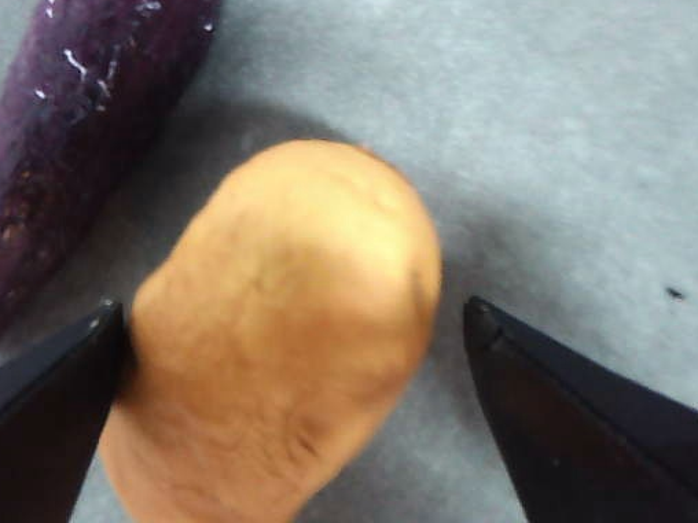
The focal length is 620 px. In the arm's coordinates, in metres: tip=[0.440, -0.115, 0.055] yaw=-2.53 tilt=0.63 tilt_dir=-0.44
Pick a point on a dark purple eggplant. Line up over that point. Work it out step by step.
Dark purple eggplant: at (68, 126)
Going straight down, the gripper lands at: (295, 320)
Offset right in the picture ≈ -0.064 m
Offset up in the picture ≈ 0.050 m
Picture right, in the arm's axes = (cos(yaw), sin(yaw)) = (cos(-2.53), sin(-2.53)) = (-0.819, -0.574)
Picture up, in the arm's axes = (-sin(yaw), cos(yaw)) = (0.574, -0.819)
Move = offset right * picture right + offset up * picture up = -0.064 * (-0.819, -0.574) + 0.050 * (0.574, -0.819) = (0.081, -0.004) m
Goal = tip + move = (0.440, -0.115) + (0.081, -0.004) = (0.521, -0.119) m
Length of the move = sqrt(0.081^2 + (-0.004)^2) = 0.081 m
Lined up already (within 0.02 m)? 0.081 >= 0.02, so no
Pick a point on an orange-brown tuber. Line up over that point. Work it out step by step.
Orange-brown tuber: at (278, 319)
Going straight down, the gripper lands at: (295, 320)
Offset right in the picture ≈ 0.004 m
Offset up in the picture ≈ 0.001 m
Picture right, in the arm's axes = (cos(yaw), sin(yaw)) = (cos(-2.53), sin(-2.53)) = (-0.819, -0.574)
Picture up, in the arm's axes = (-sin(yaw), cos(yaw)) = (0.574, -0.819)
Move = offset right * picture right + offset up * picture up = 0.004 * (-0.819, -0.574) + 0.001 * (0.574, -0.819) = (-0.003, -0.003) m
Goal = tip + move = (0.440, -0.115) + (-0.003, -0.003) = (0.437, -0.118) m
Length of the move = sqrt((-0.003)^2 + (-0.003)^2) = 0.004 m
Lined up already (within 0.02 m)? 0.004 < 0.02, so yes
